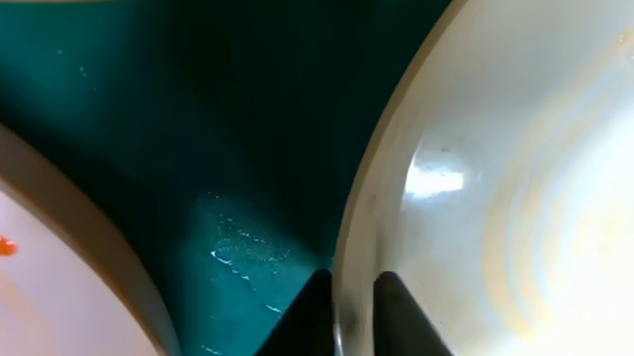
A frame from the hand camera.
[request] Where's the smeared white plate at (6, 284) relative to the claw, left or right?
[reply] Left.
